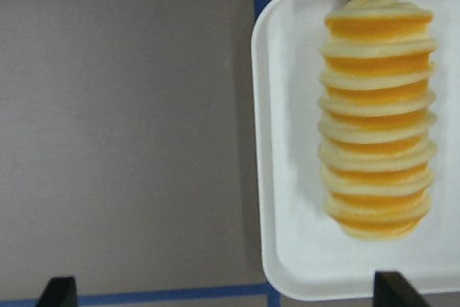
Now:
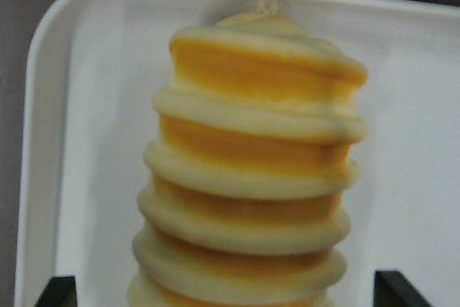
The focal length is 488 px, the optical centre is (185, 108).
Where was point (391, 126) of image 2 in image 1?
[452, 38]
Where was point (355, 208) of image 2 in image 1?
[437, 89]
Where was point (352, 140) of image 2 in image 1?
[430, 50]
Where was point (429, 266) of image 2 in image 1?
out of view
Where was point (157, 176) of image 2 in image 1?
[329, 88]
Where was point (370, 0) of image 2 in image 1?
out of view
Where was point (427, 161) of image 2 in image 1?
out of view
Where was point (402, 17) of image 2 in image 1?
out of view
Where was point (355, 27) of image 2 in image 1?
out of view
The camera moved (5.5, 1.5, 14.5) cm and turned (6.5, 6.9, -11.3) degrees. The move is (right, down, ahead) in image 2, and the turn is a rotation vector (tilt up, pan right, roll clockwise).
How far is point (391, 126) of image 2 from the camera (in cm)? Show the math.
Match in image 1: (452, 38)
Lens distortion: small
Corrected for the turn = (452, 38) rotated by (-6.5, -6.9, 11.3) degrees = (382, 141)
Disparity in y = 141 − 126 = 15 px
Pixels from centre = 141 − 108 = 33 px
Depth = (focal length × move down − pixels from centre × move ahead) ÷ disparity = (488 × 1.5 − 33 × 14.5) ÷ 15 = (732 − 478.5) ÷ 15 = 253.5 ÷ 15 = 16.9 cm
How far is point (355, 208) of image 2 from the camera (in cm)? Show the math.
Match in image 1: (437, 89)
Lens distortion: small
Corrected for the turn = (437, 89) rotated by (-6.5, -6.9, 11.3) degrees = (362, 186)
Disparity in y = 186 − 208 = -22 px
Pixels from centre = 186 − 108 = 78 px
Depth = (focal length × move down − pixels from centre × move ahead) ÷ disparity = (488 × 1.5 − 78 × 14.5) ÷ (-22) = (732 − 1131) ÷ (-22) = -399 ÷ (-22) = 18.1 cm
